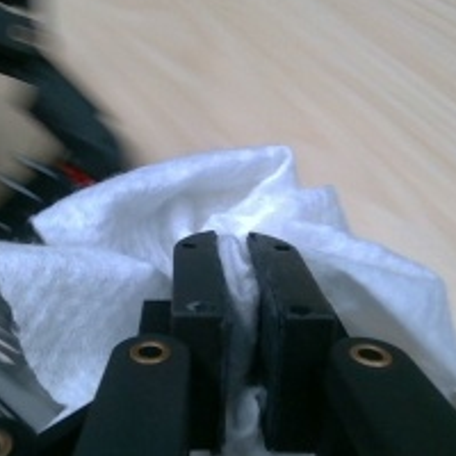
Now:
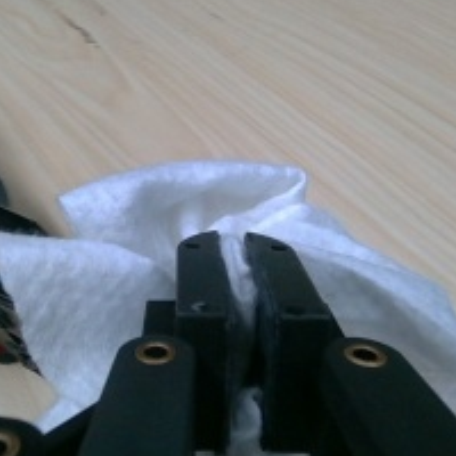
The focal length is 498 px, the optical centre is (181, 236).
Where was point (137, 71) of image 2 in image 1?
[222, 23]
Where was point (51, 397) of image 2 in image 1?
hidden
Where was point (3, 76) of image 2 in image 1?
[60, 23]
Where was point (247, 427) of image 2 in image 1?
moved
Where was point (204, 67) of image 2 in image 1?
[304, 21]
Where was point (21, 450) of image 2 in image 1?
on the gripper
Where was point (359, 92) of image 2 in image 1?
out of view
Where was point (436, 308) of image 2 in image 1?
moved
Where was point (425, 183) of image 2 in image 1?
out of view
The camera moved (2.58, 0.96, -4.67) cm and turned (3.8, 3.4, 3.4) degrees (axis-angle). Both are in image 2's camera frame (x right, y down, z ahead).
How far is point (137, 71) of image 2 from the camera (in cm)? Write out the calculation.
Same point in image 1: (222, 23)
Lens distortion: small
Without the rotation = (222, 23) rotated by (-3.8, -3.4, -3.4) degrees = (180, 60)
Parallax in x = 180 − 137 = 43 px
Pixels from centre = 180 − 181 = -1 px
Depth = (focal length × move right − pixels from centre × move ahead) / parallax = (498 × 2.58 − (-1) × (-4.67)) / 43 = (1284.84 − 4.67) / 43 = 1280.17 / 43 = 29.8 cm
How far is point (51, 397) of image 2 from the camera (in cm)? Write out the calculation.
Same point in image 1: hidden, so can't triangulate
Estimated depth ≈ 17.2 cm
